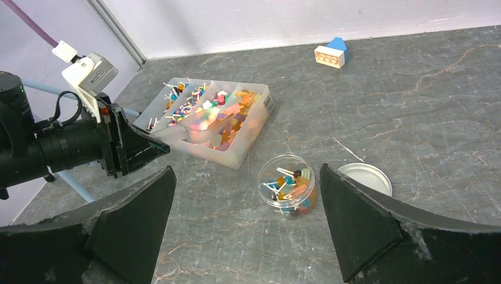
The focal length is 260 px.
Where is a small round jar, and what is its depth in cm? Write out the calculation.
Location: (295, 207)
Edge pixels: (270, 205), (309, 165)
Span in the image = sqrt((309 - 270)^2 + (205 - 165)^2) = 56 px
Real span ≈ 8.6 cm
Distance from the camera = focal length * real span / span in the image = 260 * 8.6 / 56 = 39.9 cm
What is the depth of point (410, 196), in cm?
34.6
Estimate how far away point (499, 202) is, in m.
0.308
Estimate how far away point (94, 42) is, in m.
0.818
